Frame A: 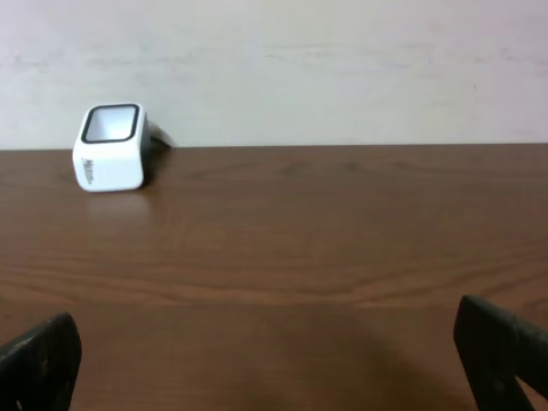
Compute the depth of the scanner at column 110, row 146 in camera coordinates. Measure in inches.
17.6 inches
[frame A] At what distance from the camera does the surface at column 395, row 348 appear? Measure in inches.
10.7 inches
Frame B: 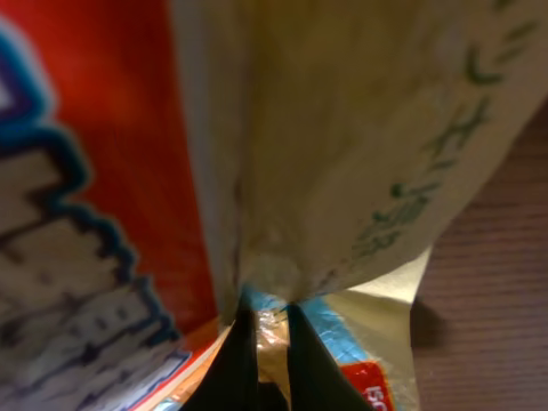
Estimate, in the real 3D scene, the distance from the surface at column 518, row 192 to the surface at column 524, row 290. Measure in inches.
1.4 inches
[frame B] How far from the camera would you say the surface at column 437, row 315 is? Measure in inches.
4.3 inches
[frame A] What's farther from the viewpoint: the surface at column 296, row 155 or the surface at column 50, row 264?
The surface at column 296, row 155
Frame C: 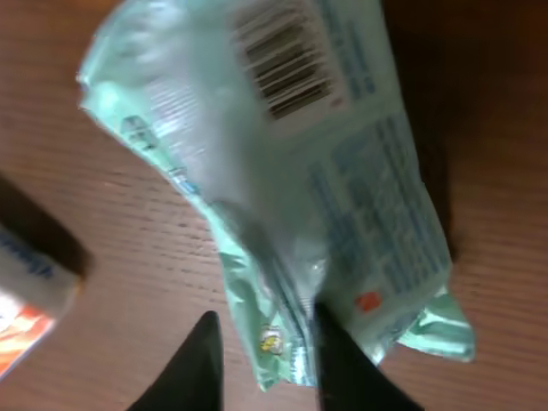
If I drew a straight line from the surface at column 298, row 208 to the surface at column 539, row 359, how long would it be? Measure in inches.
4.4 inches
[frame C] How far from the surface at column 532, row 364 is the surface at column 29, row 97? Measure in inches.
7.3 inches
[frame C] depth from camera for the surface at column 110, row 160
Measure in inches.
4.6 inches
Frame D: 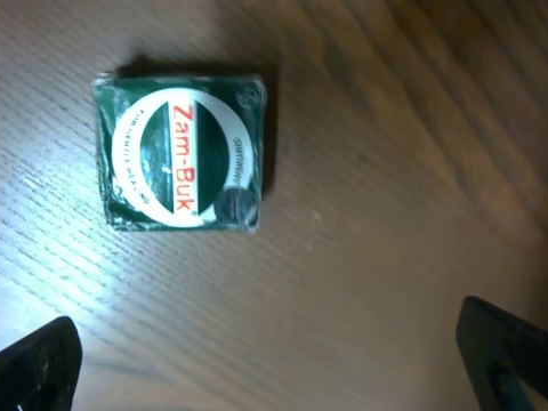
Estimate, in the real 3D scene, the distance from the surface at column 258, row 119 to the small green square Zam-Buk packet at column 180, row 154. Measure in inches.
1.3 inches
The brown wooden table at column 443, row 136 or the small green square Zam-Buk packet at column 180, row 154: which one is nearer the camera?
The small green square Zam-Buk packet
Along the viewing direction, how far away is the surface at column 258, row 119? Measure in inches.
5.6 inches
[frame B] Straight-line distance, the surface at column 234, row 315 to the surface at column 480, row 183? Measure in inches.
2.6 inches
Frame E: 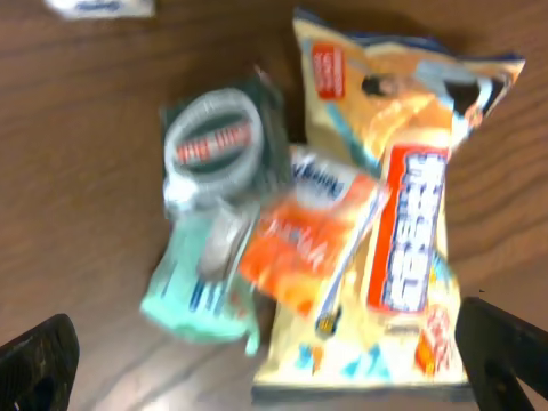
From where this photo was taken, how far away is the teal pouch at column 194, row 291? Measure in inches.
7.6 inches
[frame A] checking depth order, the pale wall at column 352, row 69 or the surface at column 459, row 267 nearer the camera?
The surface at column 459, row 267
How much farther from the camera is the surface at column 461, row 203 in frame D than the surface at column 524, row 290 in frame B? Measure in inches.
3.7 inches
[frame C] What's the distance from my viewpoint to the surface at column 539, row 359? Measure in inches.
5.0 inches
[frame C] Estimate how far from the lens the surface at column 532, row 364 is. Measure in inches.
5.1 inches
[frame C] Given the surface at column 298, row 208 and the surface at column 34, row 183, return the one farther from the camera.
The surface at column 34, row 183
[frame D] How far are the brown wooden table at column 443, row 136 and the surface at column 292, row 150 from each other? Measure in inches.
2.9 inches
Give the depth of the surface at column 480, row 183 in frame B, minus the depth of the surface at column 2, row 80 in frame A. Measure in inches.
-18.0 inches
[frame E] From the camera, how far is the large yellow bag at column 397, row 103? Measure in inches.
6.7 inches
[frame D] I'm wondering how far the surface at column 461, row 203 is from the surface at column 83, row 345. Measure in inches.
8.4 inches
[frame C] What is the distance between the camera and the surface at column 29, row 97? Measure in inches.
4.3 inches
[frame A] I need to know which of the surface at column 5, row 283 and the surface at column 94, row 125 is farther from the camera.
The surface at column 94, row 125
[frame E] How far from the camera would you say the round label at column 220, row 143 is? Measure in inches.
7.2 inches
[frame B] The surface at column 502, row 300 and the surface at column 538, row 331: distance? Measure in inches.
0.9 inches
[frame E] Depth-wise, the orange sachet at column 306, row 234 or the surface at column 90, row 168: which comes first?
The orange sachet at column 306, row 234
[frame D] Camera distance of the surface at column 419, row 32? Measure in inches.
6.5 inches
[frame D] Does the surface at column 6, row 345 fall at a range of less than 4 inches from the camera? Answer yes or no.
No
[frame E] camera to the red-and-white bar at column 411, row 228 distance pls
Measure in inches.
7.0 inches
